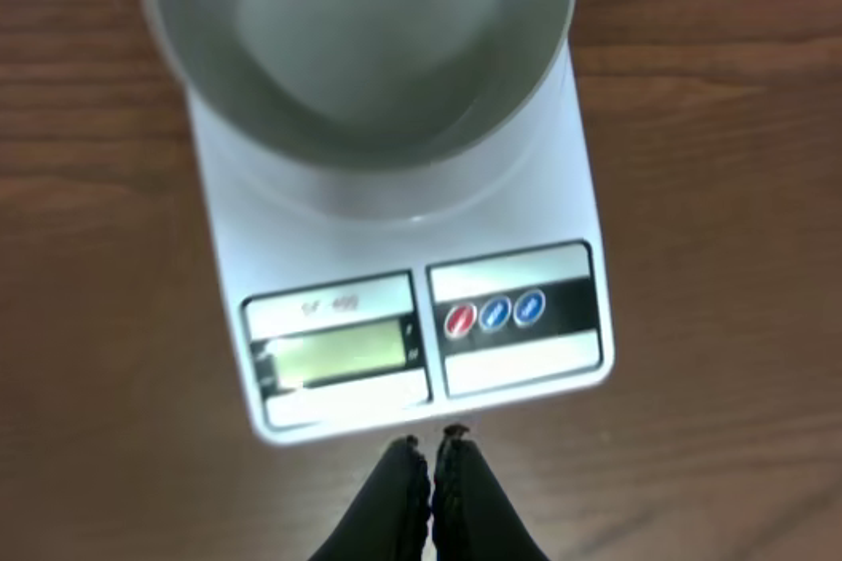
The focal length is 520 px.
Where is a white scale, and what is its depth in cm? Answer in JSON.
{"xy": [415, 281], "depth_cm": 20.6}
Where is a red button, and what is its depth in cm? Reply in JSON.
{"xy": [460, 319], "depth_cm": 20.9}
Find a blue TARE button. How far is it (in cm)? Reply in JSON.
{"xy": [531, 302], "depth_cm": 21.1}
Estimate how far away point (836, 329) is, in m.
0.241
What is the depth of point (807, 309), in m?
0.240
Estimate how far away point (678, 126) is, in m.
0.236
